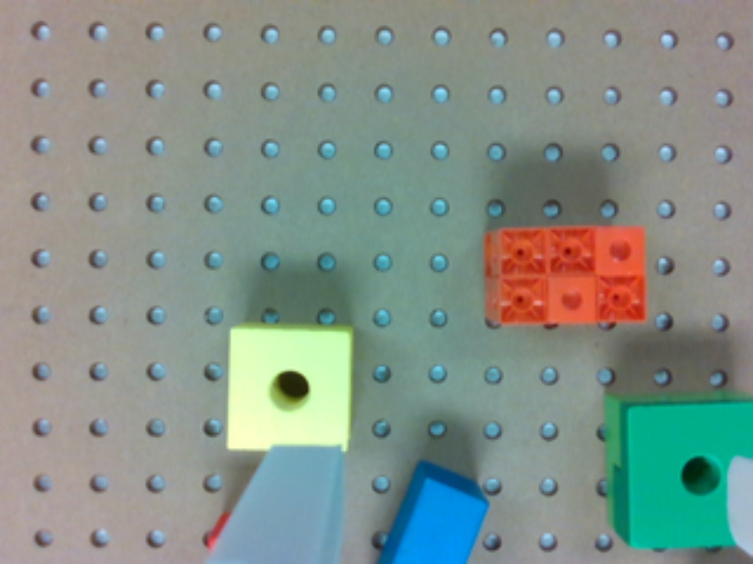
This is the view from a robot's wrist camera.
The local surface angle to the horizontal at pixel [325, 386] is 1°.
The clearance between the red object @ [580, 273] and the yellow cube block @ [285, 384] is 5.8 centimeters.
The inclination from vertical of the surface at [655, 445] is 89°.
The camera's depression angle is 89°.
